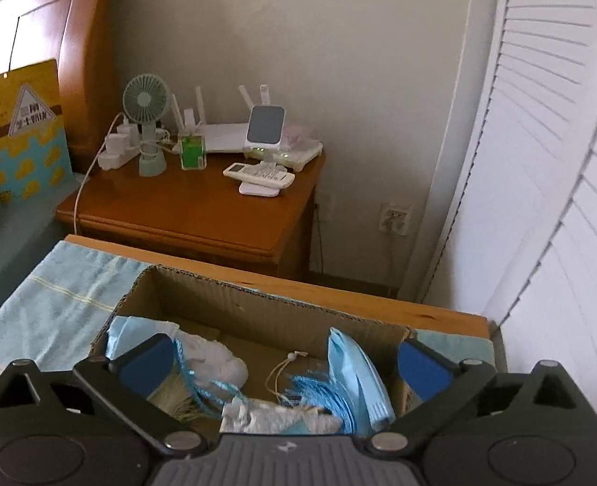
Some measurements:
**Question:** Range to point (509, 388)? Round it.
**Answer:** I'd say 7 centimeters.

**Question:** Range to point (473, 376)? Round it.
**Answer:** I'd say 8 centimeters.

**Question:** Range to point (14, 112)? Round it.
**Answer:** I'd say 54 centimeters.

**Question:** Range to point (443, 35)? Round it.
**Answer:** I'd say 60 centimeters.

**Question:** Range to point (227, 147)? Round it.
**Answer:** I'd say 72 centimeters.

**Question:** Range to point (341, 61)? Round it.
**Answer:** I'd say 70 centimeters.

